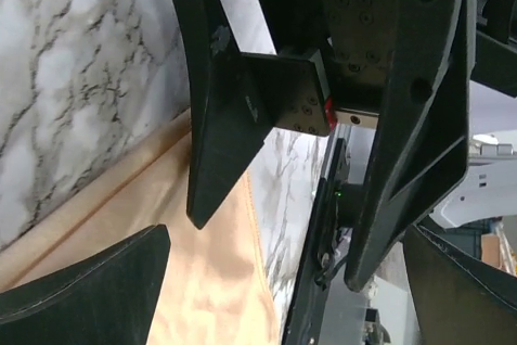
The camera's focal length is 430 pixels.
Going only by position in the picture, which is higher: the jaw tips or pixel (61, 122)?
pixel (61, 122)
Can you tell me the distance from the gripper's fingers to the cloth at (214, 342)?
17.3 cm
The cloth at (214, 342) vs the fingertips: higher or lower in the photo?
lower
